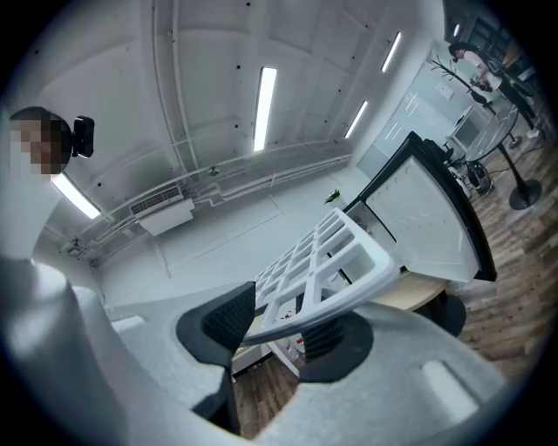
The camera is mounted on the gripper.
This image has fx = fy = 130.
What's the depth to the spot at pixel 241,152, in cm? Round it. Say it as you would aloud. Two hundred eighty-nine centimetres.
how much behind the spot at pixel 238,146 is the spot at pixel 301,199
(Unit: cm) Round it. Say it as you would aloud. Ninety centimetres.
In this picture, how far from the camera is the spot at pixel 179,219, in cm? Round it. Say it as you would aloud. Two hundred eighteen centimetres.
